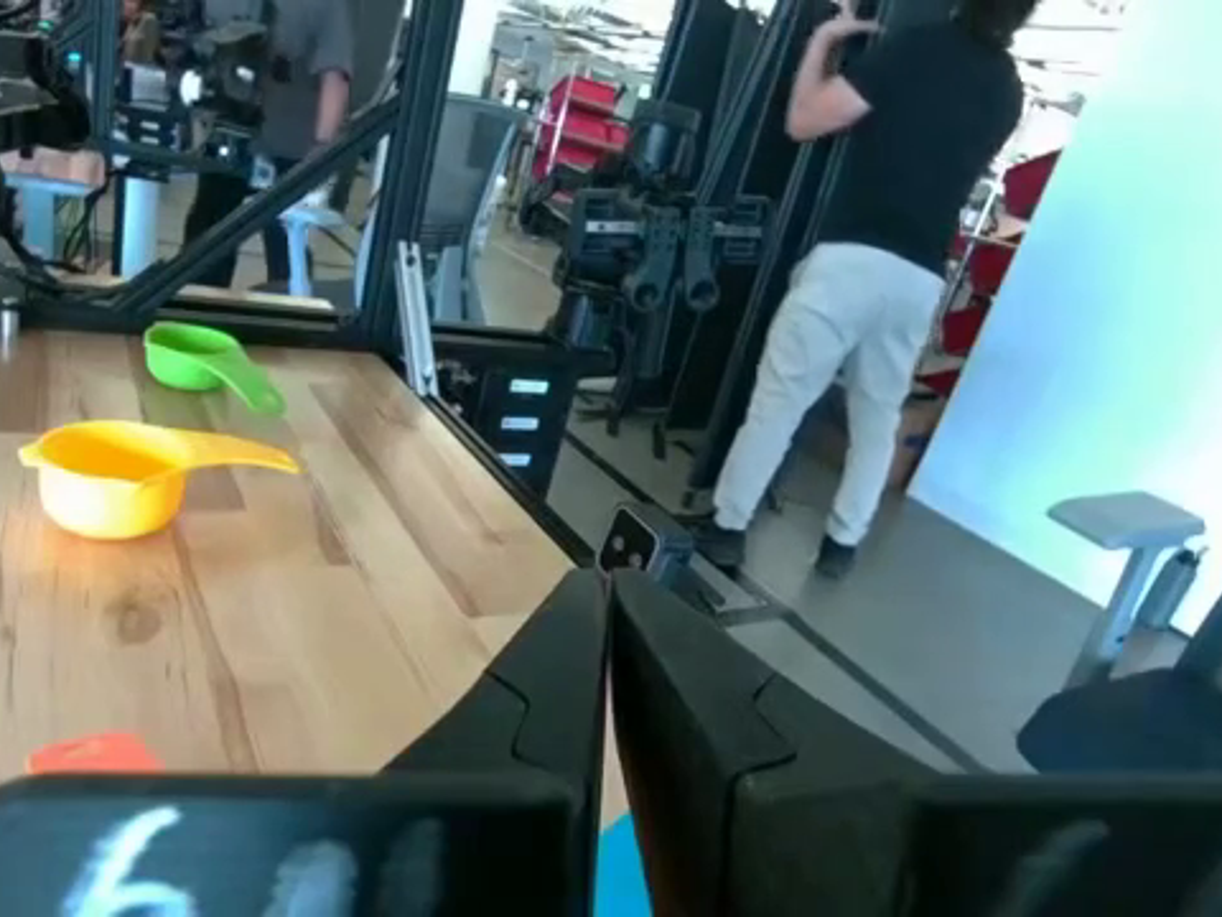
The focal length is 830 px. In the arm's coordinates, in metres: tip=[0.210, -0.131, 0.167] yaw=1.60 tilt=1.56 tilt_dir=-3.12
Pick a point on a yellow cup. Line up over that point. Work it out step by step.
Yellow cup: at (115, 462)
Spot straight below the gripper: below the picture
Error right in the picture: about -0.211 m
Error up in the picture: about 0.320 m
Picture right, in the arm's axes = (cos(yaw), sin(yaw)) = (cos(1.60), sin(1.60)) = (-0.029, 1.000)
Picture up, in the arm's axes = (-sin(yaw), cos(yaw)) = (-1.000, -0.029)
Move = error right * picture right + error up * picture up = -0.211 * (-0.029, 1.000) + 0.320 * (-1.000, -0.029) = (-0.314, -0.220) m
Goal = tip + move = (0.210, -0.131) + (-0.314, -0.220) = (-0.104, -0.351) m
Distance to move = sqrt((-0.314)^2 + (-0.220)^2) = 0.383 m
Lined up already (within 0.02 m)? 0.383 >= 0.02, so no
